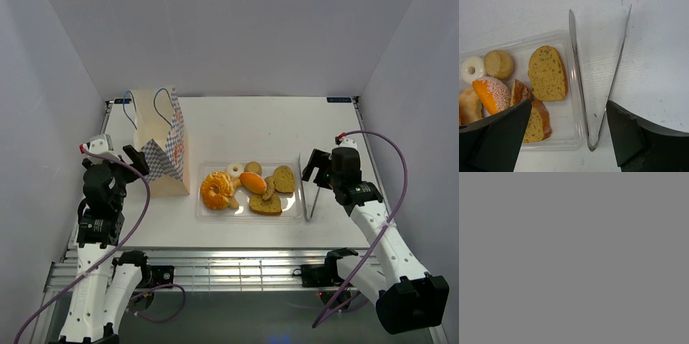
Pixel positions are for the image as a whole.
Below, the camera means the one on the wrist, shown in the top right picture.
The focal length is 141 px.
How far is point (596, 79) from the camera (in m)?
0.285
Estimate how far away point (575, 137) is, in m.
0.298
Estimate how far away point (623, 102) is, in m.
0.273
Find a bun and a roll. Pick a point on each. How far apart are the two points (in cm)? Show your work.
Bun: pixel (499, 64), depth ≈ 29.3 cm
Roll: pixel (492, 94), depth ≈ 26.0 cm
Offset across the image ≈ 6.3 cm
Depth offset = 29.3 - 26.0 = 3.3 cm
Distance = √(offset across the image² + depth offset²) = √(6.3² + 3.3²) = 7.1 cm
